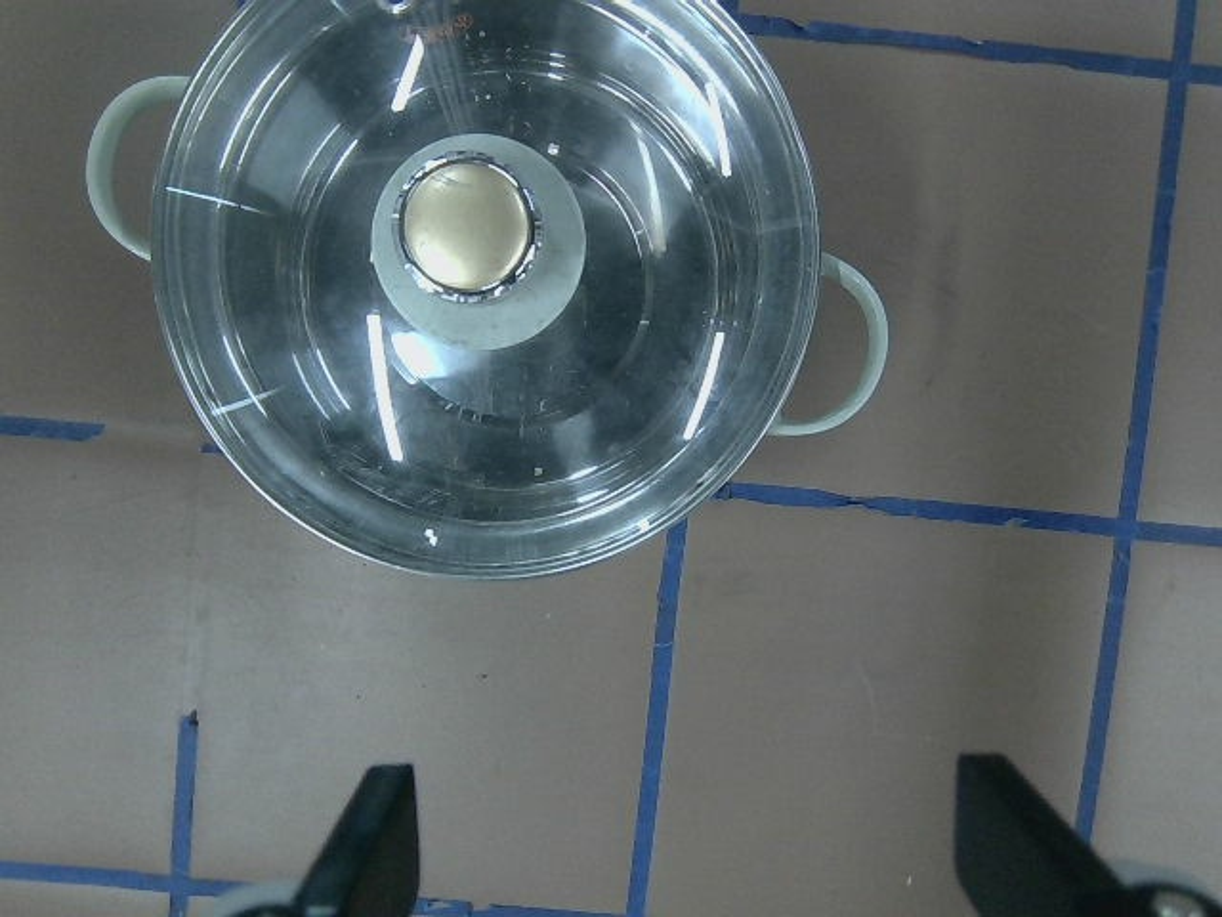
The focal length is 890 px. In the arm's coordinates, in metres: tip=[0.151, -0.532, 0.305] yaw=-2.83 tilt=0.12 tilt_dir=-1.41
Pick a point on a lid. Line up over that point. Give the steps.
Lid: at (485, 249)
Going straight down, the gripper lands at: (630, 572)
Gap right in the picture ≈ -0.047 m
Gap up in the picture ≈ 0.121 m
Picture right, in the arm's axes = (cos(yaw), sin(yaw)) = (cos(-2.83), sin(-2.83)) = (-0.952, -0.307)
Picture up, in the arm's axes = (-sin(yaw), cos(yaw)) = (0.307, -0.952)
Move = gap right · picture right + gap up · picture up = -0.047 · (-0.952, -0.307) + 0.121 · (0.307, -0.952) = (0.082, -0.101) m
New position = tip + move = (0.151, -0.532) + (0.082, -0.101) = (0.233, -0.633) m
Length of the move = √(0.082² + (-0.101)²) = 0.130 m
Already lined up (within 0.02 m)? 0.130 ≥ 0.02, so no
